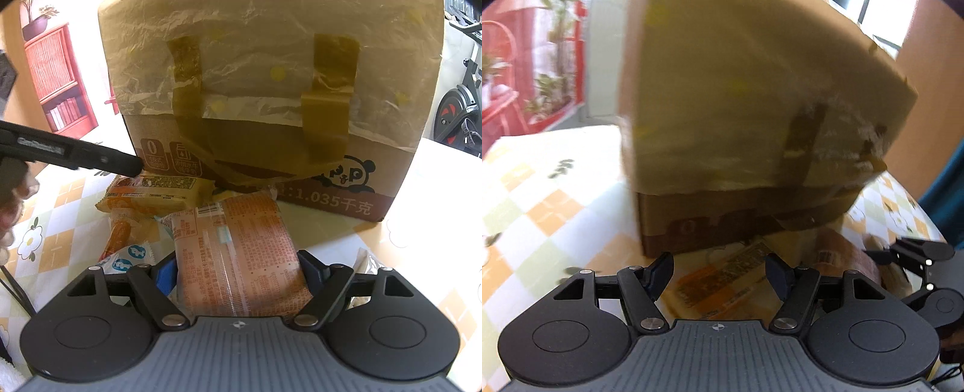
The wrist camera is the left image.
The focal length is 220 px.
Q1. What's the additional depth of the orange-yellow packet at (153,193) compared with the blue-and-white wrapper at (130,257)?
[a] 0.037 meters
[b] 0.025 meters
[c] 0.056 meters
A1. [c] 0.056 meters

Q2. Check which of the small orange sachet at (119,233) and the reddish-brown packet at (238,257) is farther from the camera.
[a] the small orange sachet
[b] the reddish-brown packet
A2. [a] the small orange sachet

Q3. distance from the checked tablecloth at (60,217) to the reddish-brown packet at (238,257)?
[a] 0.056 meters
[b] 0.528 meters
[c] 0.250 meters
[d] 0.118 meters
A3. [c] 0.250 meters

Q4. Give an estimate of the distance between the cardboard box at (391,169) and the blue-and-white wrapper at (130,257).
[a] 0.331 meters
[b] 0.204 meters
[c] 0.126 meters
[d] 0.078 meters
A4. [b] 0.204 meters

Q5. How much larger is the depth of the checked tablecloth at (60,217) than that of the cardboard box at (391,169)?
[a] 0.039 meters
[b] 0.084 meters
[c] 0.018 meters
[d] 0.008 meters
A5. [b] 0.084 meters

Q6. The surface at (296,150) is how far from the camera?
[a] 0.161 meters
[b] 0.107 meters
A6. [a] 0.161 meters

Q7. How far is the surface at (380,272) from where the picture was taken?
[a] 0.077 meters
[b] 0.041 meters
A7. [a] 0.077 meters

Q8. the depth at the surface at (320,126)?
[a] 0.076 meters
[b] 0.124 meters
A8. [b] 0.124 meters

